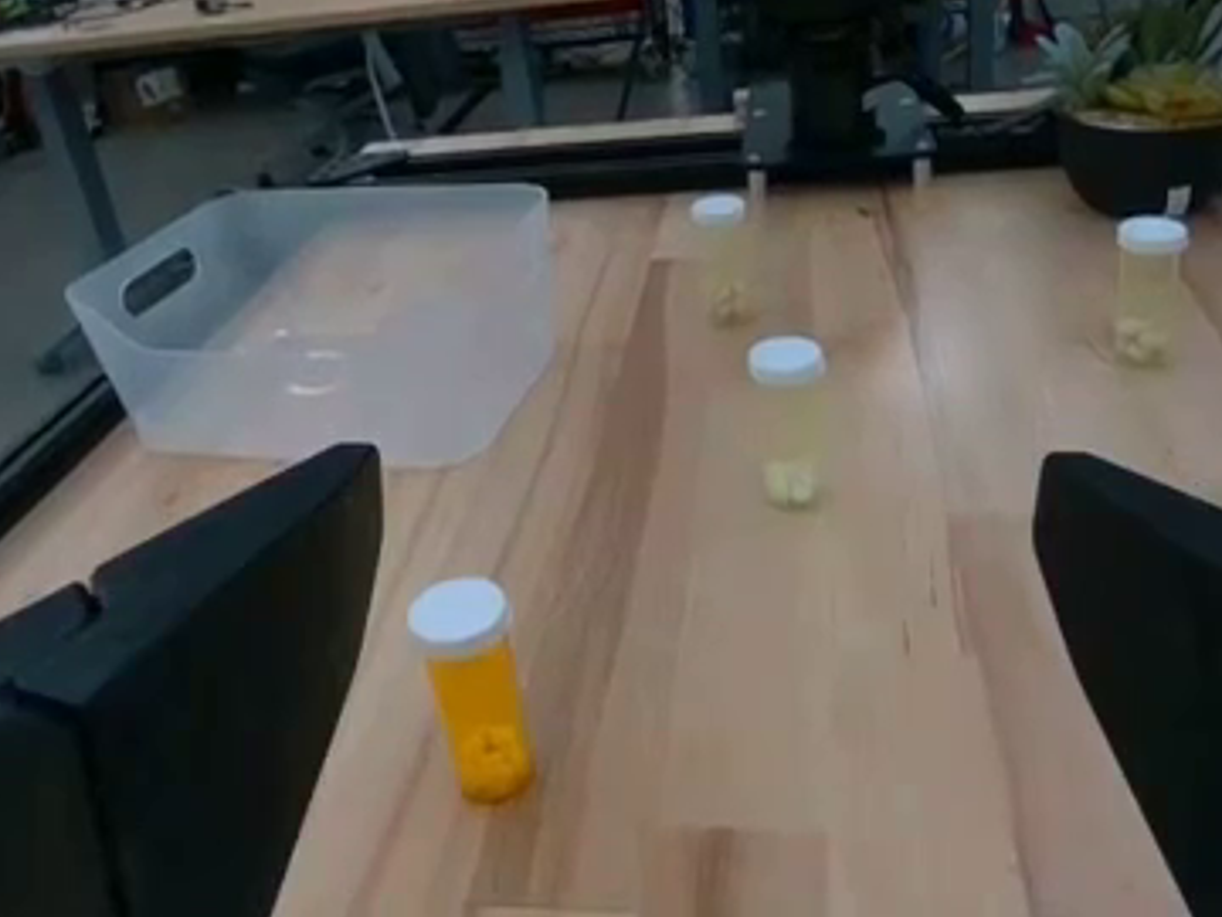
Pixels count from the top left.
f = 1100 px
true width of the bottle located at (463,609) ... 2.2 centimeters
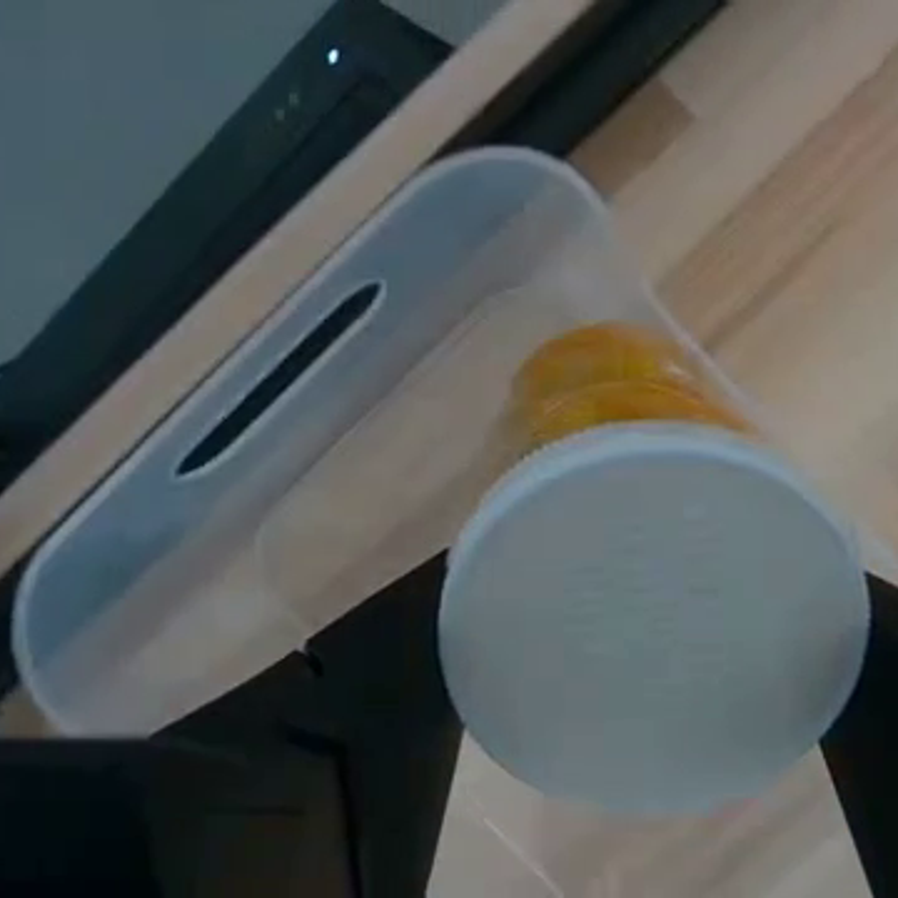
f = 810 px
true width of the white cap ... 4.0 centimeters
